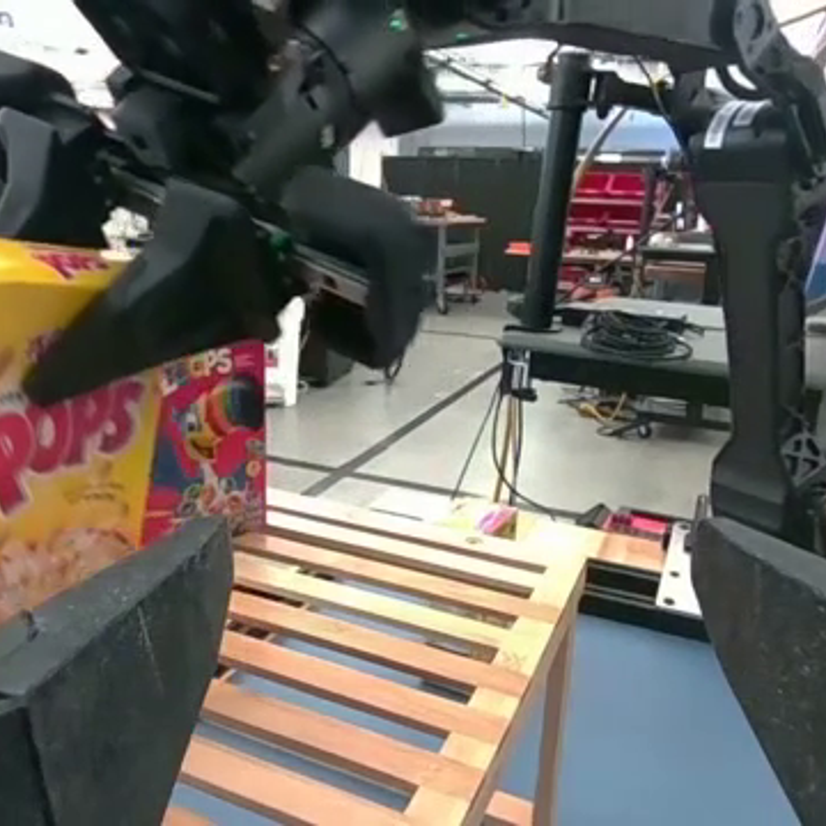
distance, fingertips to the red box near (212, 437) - 0.264 meters.
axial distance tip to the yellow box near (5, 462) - 0.105 meters.
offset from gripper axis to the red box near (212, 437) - Left: 0.100 meters; down: 0.073 meters.
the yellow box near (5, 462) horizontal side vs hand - Left.
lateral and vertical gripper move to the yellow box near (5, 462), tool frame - Left: 0.127 meters; down: 0.031 meters.
